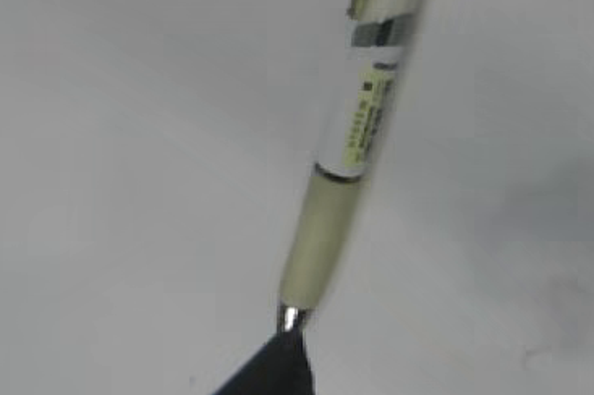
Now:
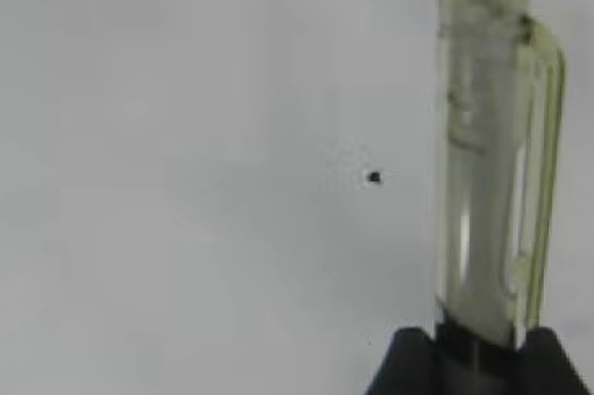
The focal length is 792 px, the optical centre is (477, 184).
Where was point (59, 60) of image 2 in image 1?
[131, 89]
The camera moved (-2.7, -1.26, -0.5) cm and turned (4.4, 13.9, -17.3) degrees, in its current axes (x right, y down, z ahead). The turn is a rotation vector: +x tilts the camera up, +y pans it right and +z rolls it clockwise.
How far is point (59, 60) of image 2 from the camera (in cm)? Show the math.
In image 1: (131, 89)
Lens distortion: small
Corrected for the turn = (131, 89) rotated by (-4.4, -13.9, 17.3) degrees = (-77, -3)
Parallax in x = -77 - 59 = -136 px
Pixels from centre = -77 - 477 = -554 px
Depth = (focal length * move right - pixels from centre * move ahead) / parallax = (792 * (-2.7) - (-554) * (-0.5)) / (-136) = (-2138.4 - 277) / (-136) = -2415.4 / (-136) = 17.8 cm
